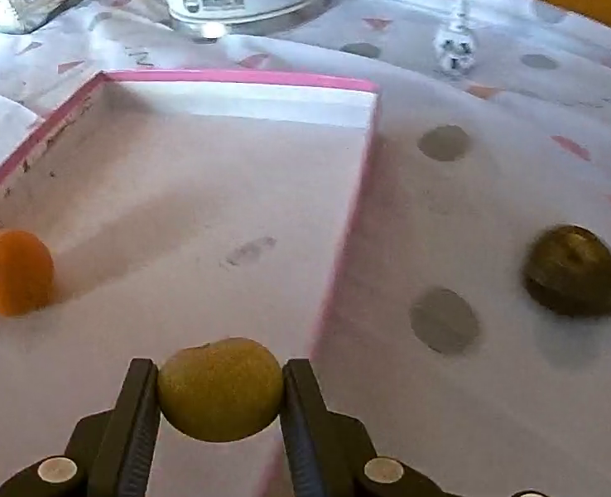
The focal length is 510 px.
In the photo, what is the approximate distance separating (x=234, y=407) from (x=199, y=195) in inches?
6.55

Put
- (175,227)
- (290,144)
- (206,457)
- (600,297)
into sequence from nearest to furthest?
1. (206,457)
2. (600,297)
3. (175,227)
4. (290,144)

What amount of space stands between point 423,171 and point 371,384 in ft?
0.41

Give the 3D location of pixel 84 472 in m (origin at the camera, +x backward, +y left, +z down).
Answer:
(-0.073, 0.035, 0.038)

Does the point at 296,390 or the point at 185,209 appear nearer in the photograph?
the point at 296,390

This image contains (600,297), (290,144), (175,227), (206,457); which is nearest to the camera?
(206,457)

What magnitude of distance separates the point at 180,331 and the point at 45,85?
11.45 inches

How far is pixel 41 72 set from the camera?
390mm

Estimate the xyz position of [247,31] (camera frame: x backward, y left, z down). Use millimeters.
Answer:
(-394, 44, -179)

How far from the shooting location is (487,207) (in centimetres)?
23.9

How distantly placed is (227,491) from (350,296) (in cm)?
9.1

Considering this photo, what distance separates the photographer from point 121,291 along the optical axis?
0.689 ft

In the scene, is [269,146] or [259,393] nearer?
[259,393]

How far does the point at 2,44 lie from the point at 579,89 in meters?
0.57

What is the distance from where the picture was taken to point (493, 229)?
23.0 centimetres

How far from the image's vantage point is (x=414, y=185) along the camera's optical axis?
0.25 m

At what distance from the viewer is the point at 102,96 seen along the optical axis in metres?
0.31

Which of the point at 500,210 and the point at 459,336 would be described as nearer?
the point at 459,336

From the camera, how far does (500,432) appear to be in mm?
166

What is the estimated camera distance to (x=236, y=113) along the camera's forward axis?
0.977 feet

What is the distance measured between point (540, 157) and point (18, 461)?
0.945 ft

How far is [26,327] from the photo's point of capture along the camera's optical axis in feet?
0.64

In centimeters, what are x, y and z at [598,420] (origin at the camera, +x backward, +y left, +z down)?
(-16.7, -11.7, 6.6)
